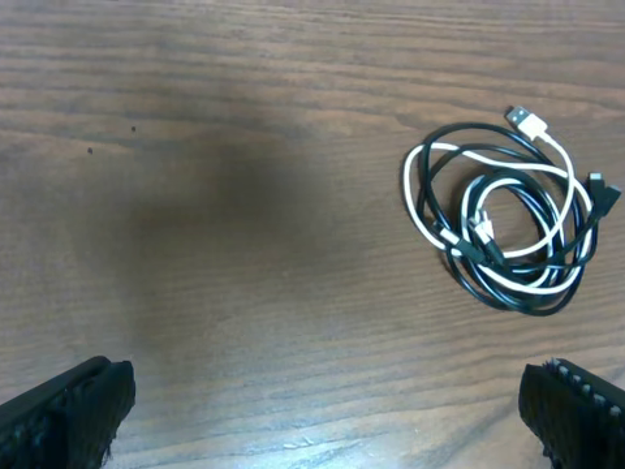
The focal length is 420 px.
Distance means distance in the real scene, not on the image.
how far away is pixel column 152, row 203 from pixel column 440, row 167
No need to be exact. 18 cm.
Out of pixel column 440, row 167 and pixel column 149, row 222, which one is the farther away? Pixel column 440, row 167.
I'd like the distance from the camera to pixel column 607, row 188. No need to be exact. 28 cm.
